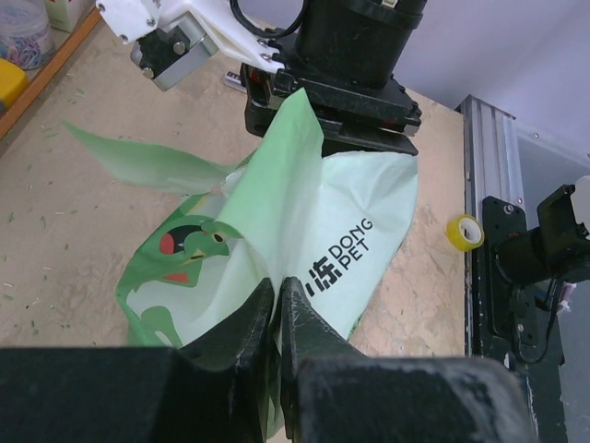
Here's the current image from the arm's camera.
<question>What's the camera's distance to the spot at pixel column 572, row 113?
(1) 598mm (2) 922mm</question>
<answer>1</answer>
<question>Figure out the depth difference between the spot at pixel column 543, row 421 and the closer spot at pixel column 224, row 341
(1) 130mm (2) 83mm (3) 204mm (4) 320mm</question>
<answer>4</answer>
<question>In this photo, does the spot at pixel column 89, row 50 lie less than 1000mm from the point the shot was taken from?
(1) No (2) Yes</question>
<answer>2</answer>
